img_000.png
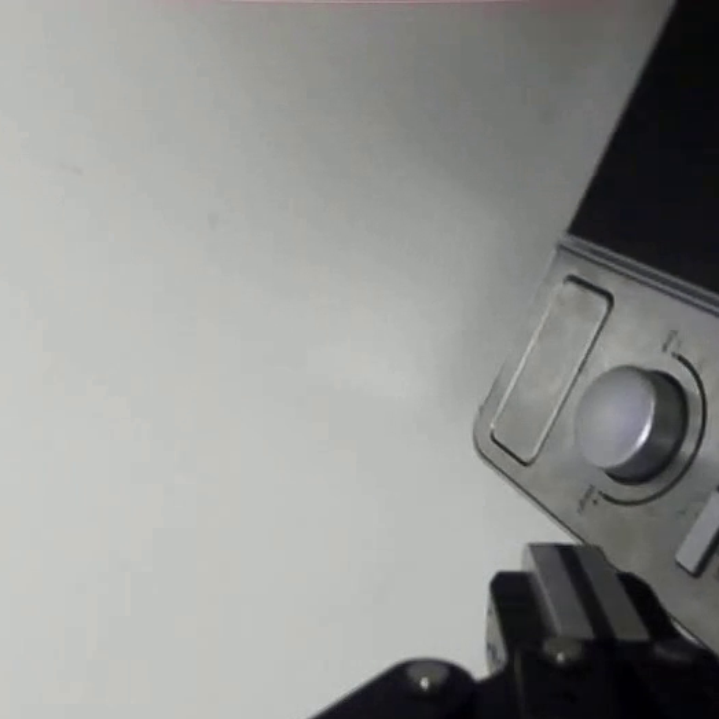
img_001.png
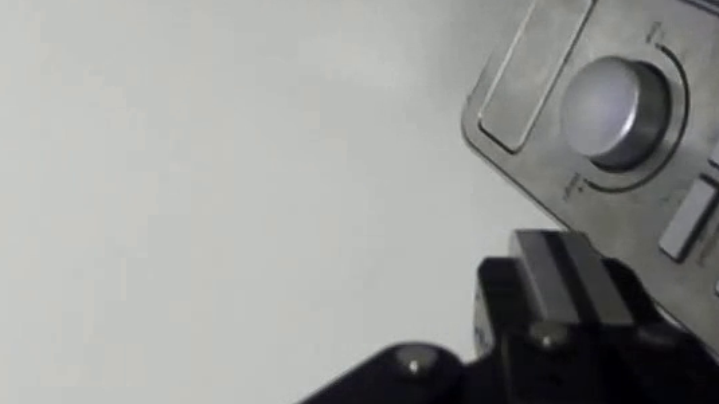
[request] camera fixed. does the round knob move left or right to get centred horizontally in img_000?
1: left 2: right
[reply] 1
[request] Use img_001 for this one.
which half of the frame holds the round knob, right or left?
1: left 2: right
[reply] 2
